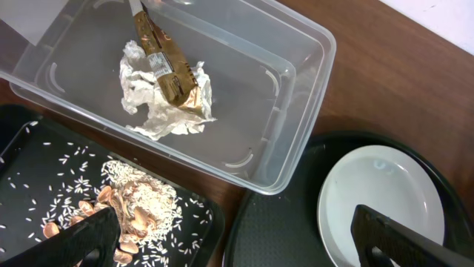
the shallow black tray seen at (274, 238) in-plane gripper correction (mm): right 47, down 183
the white tissue seen at (168, 121) approach depth from the gripper tips (mm): 171
TCP to the shallow black tray seen at (274, 238) along tool axis (mm): 147
hand lateral shift for the white tissue seen at (168, 121) (mm): left 75
